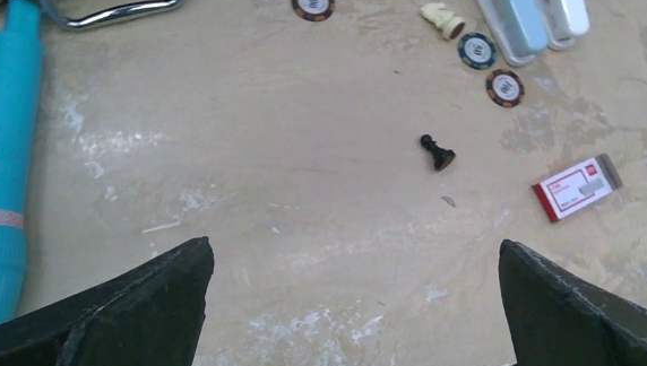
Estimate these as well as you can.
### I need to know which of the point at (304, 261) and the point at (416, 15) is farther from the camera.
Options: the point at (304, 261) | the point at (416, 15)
the point at (416, 15)

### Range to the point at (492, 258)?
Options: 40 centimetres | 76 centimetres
40 centimetres

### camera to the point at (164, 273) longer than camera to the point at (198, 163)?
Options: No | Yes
No

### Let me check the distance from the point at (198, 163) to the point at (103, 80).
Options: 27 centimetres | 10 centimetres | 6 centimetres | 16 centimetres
10 centimetres

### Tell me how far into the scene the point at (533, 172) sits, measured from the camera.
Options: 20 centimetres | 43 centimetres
43 centimetres

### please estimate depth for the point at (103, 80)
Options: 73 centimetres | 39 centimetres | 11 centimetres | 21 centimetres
39 centimetres

